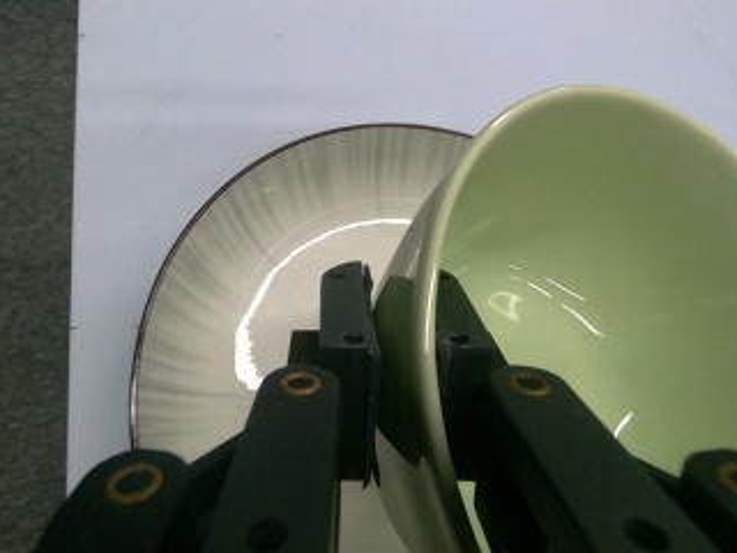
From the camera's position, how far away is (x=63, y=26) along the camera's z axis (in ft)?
2.931

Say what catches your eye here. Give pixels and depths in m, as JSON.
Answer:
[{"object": "striped plate", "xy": [272, 243], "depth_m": 0.164}, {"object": "green bowl", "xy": [606, 286], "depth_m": 0.147}]

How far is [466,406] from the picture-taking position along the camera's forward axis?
0.249 feet

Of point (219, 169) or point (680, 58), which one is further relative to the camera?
point (680, 58)

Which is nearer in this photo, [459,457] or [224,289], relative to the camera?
[459,457]

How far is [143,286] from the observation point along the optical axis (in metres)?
0.157

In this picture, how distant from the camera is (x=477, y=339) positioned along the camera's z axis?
7.6cm

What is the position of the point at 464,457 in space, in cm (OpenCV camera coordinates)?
(1.4, 2.7, 7.6)

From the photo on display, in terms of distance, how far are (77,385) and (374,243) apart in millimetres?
107

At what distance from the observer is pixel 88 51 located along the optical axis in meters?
0.186

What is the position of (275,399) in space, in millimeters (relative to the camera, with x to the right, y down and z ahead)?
(-13, 17, 67)

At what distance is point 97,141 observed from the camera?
0.172 metres

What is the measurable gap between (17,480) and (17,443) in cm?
4.7

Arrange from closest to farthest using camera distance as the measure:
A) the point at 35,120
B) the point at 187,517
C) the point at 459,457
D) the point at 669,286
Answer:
the point at 187,517
the point at 459,457
the point at 669,286
the point at 35,120

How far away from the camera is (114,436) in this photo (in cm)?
13.8

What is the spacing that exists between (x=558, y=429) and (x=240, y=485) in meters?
0.038

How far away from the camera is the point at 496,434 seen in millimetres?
68

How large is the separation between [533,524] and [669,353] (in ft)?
0.353
